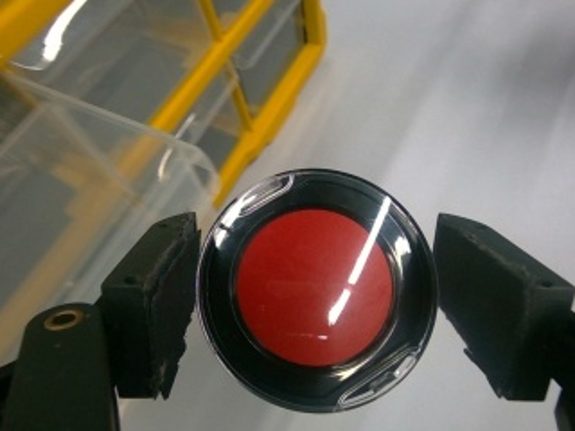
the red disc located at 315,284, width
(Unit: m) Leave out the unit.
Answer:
0.033
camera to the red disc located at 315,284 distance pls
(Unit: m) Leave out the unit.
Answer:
0.083
